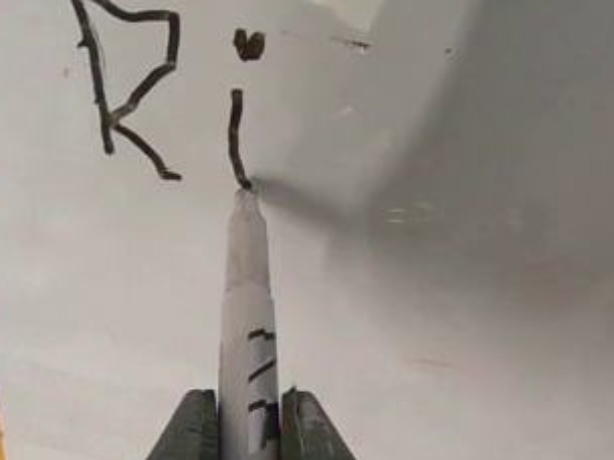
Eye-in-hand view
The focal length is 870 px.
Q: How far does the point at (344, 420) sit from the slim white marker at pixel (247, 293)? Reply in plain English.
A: Best guess: 78mm.
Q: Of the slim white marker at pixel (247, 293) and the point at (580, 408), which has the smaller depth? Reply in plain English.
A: The nearer one is the slim white marker at pixel (247, 293).
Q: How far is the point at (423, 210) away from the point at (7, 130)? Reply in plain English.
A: Looks like 93mm.
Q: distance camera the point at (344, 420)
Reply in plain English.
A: That's 220mm.
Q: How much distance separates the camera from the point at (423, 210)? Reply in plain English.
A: It's 180mm away.
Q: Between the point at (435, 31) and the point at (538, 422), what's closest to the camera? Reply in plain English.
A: The point at (435, 31) is closest.
